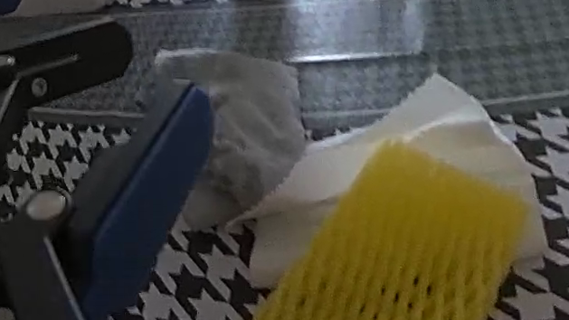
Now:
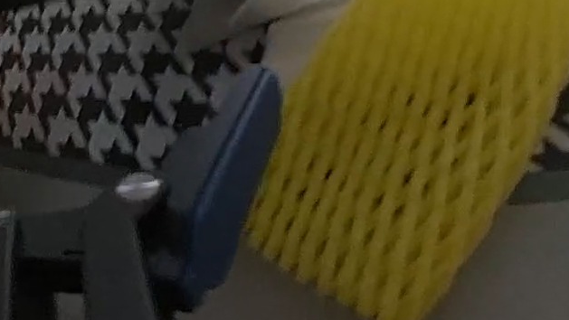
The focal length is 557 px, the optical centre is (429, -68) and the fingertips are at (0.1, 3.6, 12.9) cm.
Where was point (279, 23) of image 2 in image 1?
[266, 218]
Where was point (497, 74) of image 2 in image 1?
[452, 272]
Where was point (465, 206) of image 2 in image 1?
out of view
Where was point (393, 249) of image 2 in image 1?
out of view
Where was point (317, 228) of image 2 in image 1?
out of view
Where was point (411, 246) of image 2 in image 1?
out of view
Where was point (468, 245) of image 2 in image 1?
out of view
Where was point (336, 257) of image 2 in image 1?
out of view
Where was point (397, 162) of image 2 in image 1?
out of view
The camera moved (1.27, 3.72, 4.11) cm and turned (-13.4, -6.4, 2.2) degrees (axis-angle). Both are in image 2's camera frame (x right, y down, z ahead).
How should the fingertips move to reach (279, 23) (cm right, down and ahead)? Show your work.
Match in image 1: (266, 218)
Lens distortion: too large to triangulate
Estimated depth ≈ 18.8 cm
Right of the camera ≈ -5.3 cm
Down from the camera ≈ 3.2 cm
Offset = (right, down, depth) − fingertips = (-5.3, 3.2, 18.8) − (0.1, 3.6, 12.9) = (-5.4, -0.4, 5.9) cm
Between the fingers? no
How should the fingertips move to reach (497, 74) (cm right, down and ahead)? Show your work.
Match in image 1: (452, 272)
Lens distortion: too large to triangulate
Estimated depth ≈ 14.2 cm
Right of the camera = (x − centre x) × depth / focal length = (497 − 429) × 14.2 / 557 = 1.7 cm
Down from the camera = (y − centre y) × depth / focal length = (74 − (-68)) × 14.2 / 557 = 3.6 cm
Offset = (right, down, depth) − fingertips = (1.7, 3.6, 14.2) − (0.1, 3.6, 12.9) = (1.6, 0.0, 1.3) cm
Between the fingers? maybe
